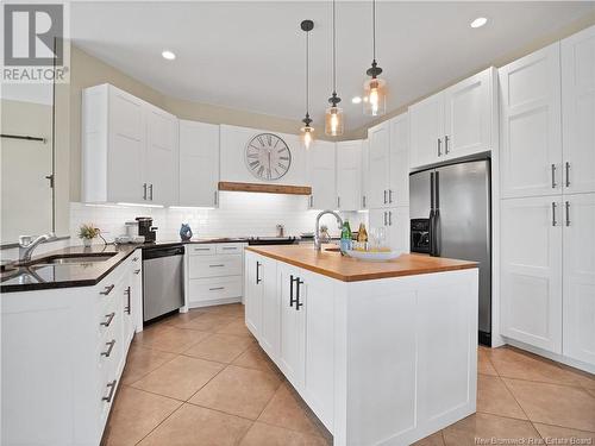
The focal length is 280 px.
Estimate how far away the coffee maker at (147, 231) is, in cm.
342.8
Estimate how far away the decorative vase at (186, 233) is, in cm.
389.8
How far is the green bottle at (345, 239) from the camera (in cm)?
201.8
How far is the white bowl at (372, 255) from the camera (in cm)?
170.2
